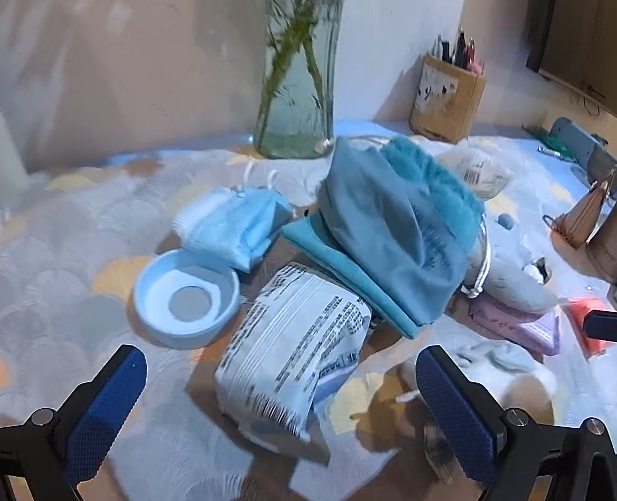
How distant is the white printed packet near [294, 350] from the blue drawstring pouch near [394, 229], in mm?
Answer:
94
How do the blue drawstring pouch near [394, 229] and pixel [129, 67] compare, which is closer to the camera?
Answer:
blue drawstring pouch near [394, 229]
Does the white printed packet near [294, 350] appear closer to the camera than the counter near [35, 271] in this picture? Return a boolean.
Answer:
true
Compute the depth of pixel [19, 276] in camera coordinates. In mm, please.
Answer:
175
what's the real distance the counter near [35, 271] to pixel [296, 195]
In mm, please.
Answer:
233
